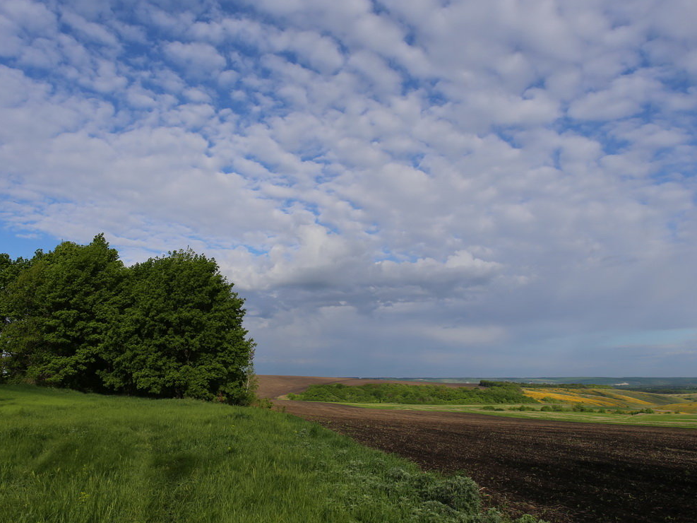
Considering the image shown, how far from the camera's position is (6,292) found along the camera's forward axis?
44.4 m

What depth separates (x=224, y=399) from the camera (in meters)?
43.5

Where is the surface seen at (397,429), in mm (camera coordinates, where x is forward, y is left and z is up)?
(33202, -3911, -13812)

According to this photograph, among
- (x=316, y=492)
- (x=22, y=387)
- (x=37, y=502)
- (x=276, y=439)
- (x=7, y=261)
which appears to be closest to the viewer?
(x=37, y=502)

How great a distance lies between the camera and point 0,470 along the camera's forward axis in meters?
8.17

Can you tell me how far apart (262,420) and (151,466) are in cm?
1369

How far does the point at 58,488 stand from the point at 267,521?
413 centimetres

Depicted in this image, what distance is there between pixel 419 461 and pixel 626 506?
7.33 meters

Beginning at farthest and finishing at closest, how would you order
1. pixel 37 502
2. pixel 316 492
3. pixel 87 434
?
pixel 87 434 > pixel 316 492 > pixel 37 502

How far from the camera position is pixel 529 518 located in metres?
8.24

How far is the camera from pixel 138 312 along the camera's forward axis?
38.7 metres

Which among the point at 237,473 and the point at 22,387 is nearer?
the point at 237,473

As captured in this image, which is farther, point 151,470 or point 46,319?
point 46,319

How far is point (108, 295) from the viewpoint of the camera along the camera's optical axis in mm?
44125

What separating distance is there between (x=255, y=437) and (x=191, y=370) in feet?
83.4

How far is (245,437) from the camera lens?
50.2 feet

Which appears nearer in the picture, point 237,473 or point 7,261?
point 237,473

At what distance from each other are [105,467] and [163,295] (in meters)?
33.0

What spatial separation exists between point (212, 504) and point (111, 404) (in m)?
27.7

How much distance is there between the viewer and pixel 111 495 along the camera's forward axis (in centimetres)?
690

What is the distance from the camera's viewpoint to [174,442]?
13.5 meters

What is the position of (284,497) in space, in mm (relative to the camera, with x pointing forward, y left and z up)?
(7648, 1255, -4564)

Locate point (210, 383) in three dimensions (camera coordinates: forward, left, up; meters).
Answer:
(41.26, 14.77, -12.95)
